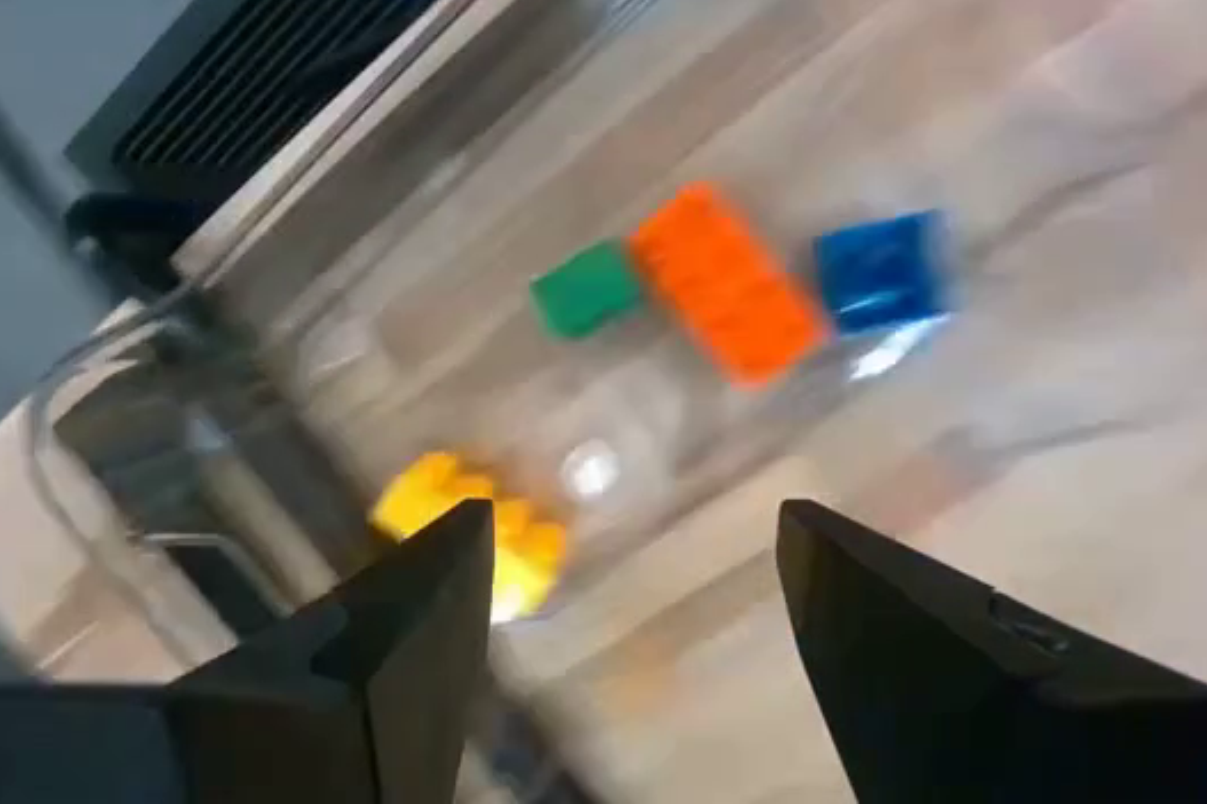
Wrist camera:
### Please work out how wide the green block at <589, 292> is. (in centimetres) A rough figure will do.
2 cm

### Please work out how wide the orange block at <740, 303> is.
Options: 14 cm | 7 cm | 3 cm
3 cm

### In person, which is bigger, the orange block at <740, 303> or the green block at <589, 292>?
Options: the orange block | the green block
the orange block

